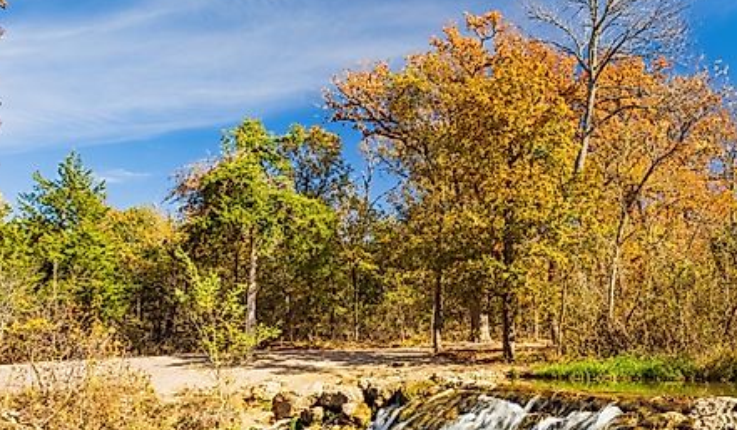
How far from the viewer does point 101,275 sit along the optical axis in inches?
1283

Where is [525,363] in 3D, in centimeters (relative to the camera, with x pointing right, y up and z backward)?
(447, -422, -1945)

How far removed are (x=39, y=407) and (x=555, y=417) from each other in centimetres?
1063

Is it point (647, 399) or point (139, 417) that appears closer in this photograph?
point (647, 399)

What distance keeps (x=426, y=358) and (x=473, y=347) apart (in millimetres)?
3414

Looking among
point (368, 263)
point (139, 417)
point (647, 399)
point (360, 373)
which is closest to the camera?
point (647, 399)

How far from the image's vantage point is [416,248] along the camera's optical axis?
2111 cm

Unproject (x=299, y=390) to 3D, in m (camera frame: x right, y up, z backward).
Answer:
(-1.66, -4.41, -17.96)

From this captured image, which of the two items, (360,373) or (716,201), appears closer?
(360,373)

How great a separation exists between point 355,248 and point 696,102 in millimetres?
15511

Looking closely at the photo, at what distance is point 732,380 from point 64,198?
29163 millimetres

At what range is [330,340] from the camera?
34.1 m

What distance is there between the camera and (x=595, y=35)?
945 inches

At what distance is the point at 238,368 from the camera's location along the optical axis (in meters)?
22.2

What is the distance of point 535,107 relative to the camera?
2121 centimetres

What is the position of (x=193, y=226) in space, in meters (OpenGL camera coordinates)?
(-6.97, -0.56, -30.75)

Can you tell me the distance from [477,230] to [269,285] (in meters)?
16.3

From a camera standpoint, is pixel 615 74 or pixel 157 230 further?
pixel 157 230

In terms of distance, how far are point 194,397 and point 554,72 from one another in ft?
73.3

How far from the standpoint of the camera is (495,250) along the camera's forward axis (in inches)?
801

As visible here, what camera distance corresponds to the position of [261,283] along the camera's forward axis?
33800mm

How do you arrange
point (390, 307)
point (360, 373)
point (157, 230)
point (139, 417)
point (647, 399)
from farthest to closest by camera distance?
point (157, 230), point (390, 307), point (360, 373), point (139, 417), point (647, 399)

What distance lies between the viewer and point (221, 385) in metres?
17.6
